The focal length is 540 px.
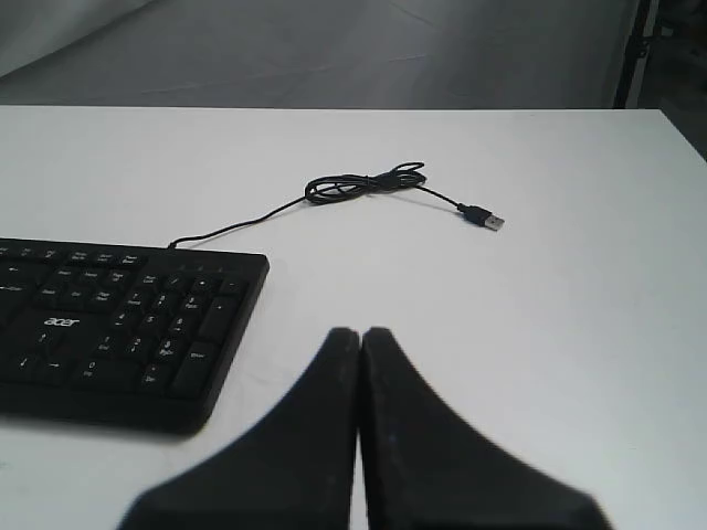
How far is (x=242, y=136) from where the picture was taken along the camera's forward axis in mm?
616

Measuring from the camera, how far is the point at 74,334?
0.337 meters

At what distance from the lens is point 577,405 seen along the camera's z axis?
1.023 ft

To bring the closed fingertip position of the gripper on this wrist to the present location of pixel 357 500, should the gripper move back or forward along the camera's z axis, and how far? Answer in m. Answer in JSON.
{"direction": "forward", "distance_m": 0.148}

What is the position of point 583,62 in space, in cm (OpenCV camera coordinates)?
(43.9, -34.3, 104.3)

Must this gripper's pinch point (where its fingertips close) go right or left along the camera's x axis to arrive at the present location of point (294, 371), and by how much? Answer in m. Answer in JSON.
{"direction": "left", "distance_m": 0.038}

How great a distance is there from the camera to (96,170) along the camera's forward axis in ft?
1.811

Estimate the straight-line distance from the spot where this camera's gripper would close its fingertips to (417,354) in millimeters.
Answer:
231

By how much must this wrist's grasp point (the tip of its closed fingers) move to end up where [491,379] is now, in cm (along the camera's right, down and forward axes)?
(8.1, 4.8, 20.8)

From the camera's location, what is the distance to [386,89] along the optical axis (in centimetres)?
108.6

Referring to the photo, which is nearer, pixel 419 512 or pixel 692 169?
pixel 419 512

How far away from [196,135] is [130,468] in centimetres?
41.5

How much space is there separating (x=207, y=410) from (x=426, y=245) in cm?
21.6

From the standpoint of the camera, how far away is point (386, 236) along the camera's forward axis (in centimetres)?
45.0

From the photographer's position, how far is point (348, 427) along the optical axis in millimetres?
76

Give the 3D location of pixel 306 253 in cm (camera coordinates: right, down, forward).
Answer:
(-3.7, 0.8, 43.4)

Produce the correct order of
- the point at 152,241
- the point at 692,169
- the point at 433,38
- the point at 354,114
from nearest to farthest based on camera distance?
1. the point at 152,241
2. the point at 692,169
3. the point at 354,114
4. the point at 433,38

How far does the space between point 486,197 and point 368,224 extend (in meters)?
0.116

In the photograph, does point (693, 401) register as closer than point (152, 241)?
Yes

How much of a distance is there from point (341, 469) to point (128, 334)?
306mm

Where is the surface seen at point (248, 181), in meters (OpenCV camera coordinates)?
(-0.102, -0.060, 0.531)

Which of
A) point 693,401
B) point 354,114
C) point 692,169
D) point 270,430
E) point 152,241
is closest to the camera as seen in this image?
point 270,430

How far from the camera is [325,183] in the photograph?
1.660ft

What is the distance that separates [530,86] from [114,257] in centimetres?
91.0

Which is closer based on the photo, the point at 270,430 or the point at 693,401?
the point at 270,430

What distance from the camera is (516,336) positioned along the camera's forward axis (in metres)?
0.356

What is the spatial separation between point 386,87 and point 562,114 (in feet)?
1.648
